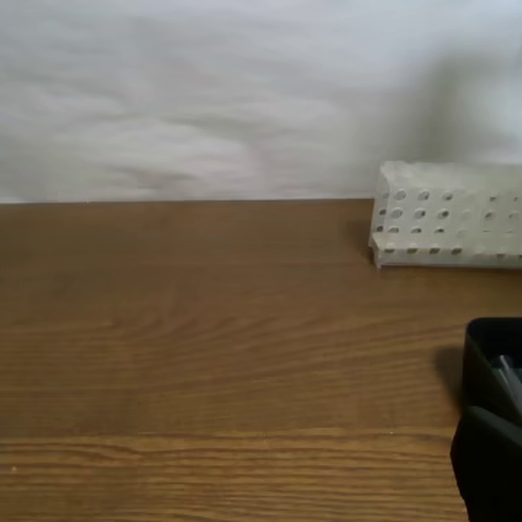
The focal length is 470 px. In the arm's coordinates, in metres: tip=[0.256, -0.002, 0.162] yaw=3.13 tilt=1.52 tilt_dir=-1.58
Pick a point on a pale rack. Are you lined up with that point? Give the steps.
Pale rack: at (460, 215)
Spot straight below the gripper: below the picture
Offset right in the picture ~ 0.219 m
Offset up in the picture ~ 0.355 m
Picture right, in the arm's axes = (cos(yaw), sin(yaw)) = (cos(3.13), sin(3.13)) = (-1.000, 0.012)
Picture up, in the arm's axes = (-sin(yaw), cos(yaw)) = (-0.012, -1.000)
Move = offset right * picture right + offset up * picture up = 0.219 * (-1.000, 0.012) + 0.355 * (-0.012, -1.000) = (-0.223, -0.352) m
Goal = tip + move = (0.256, -0.002) + (-0.223, -0.352) = (0.033, -0.354) m
Distance to move = sqrt((-0.223)**2 + (-0.352)**2) = 0.417 m
Lined up (within 0.02 m)? 0.417 >= 0.02, so no
